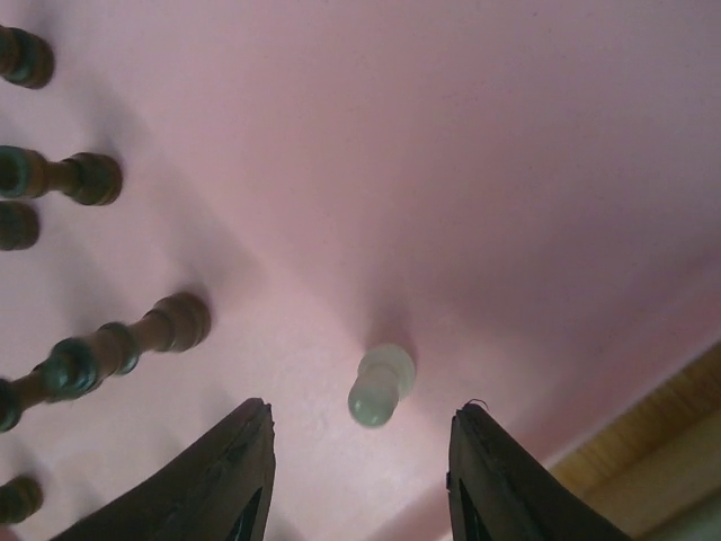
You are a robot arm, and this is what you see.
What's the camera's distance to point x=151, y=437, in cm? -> 14.8 centimetres
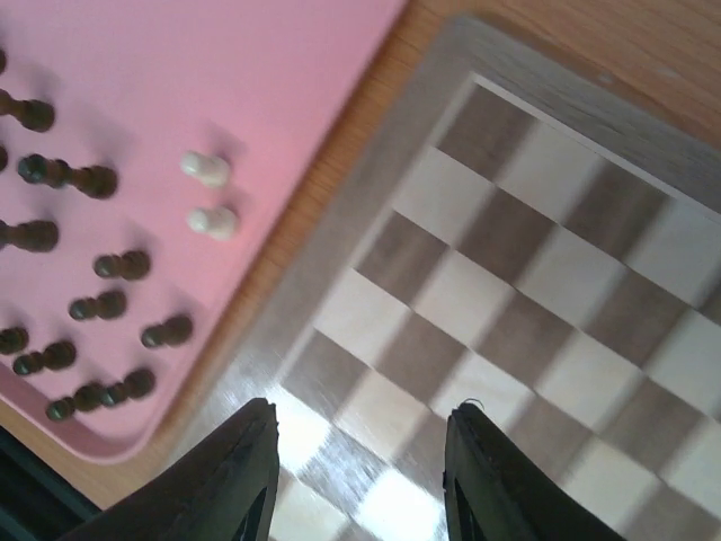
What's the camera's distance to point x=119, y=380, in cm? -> 23.5 centimetres
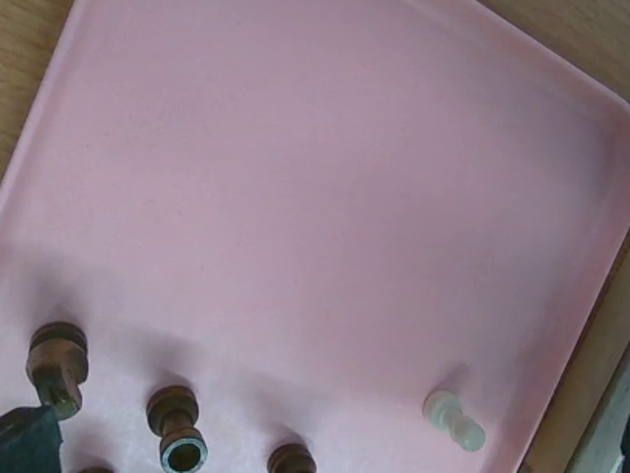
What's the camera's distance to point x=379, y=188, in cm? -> 21.8 centimetres
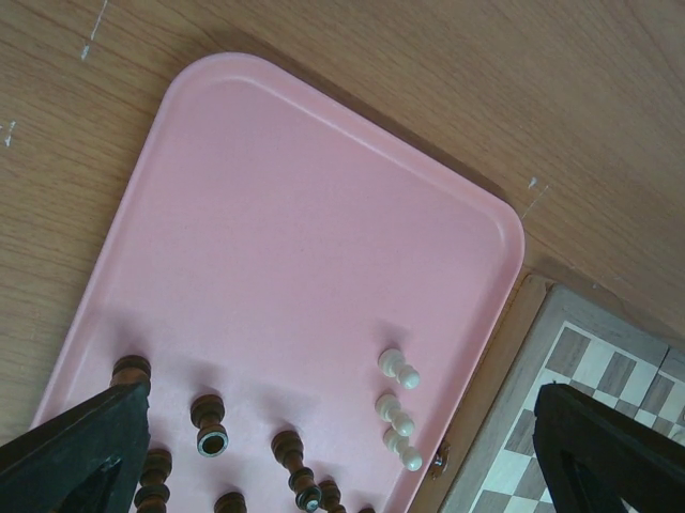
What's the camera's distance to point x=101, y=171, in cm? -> 18.0 centimetres
